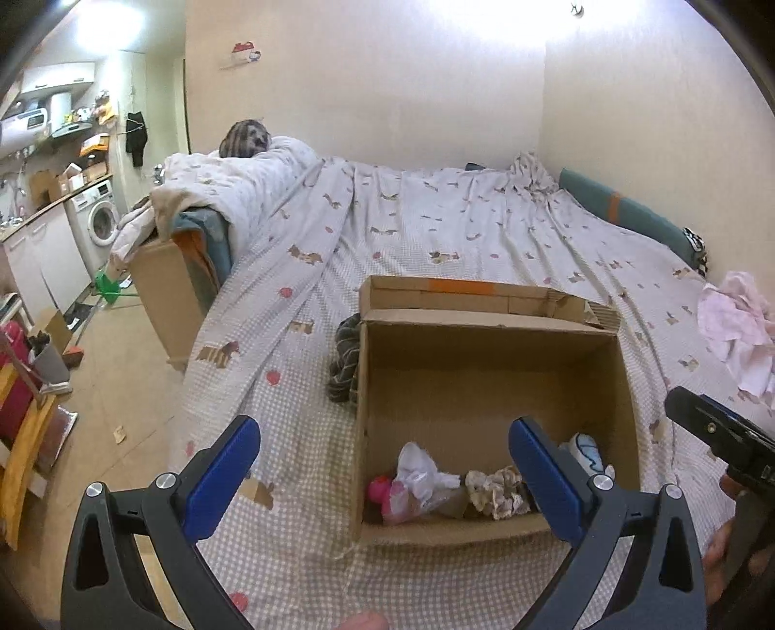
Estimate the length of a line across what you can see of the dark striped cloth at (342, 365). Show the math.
Real span: about 11.3 cm
Endpoints: (340, 404), (346, 318)
Span in the image = sqrt((346 - 340)^2 + (404 - 318)^2) = 86 px
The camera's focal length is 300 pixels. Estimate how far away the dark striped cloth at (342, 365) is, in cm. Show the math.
Distance from the camera = focal length * real span / span in the image = 300 * 11.3 / 86 = 39.4 cm
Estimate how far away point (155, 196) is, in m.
0.398
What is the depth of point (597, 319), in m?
0.305
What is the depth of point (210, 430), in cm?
31.9
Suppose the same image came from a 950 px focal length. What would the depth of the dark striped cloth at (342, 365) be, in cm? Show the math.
Distance from the camera = focal length * real span / span in the image = 950 * 11.3 / 86 = 124.8 cm
